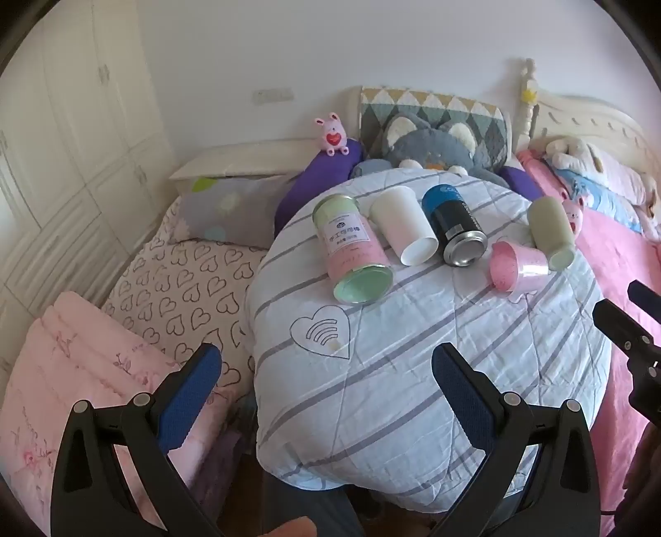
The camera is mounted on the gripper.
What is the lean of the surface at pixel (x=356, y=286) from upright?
3°
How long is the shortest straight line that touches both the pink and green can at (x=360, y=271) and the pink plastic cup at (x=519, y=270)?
13.4 cm
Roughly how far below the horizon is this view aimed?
48°
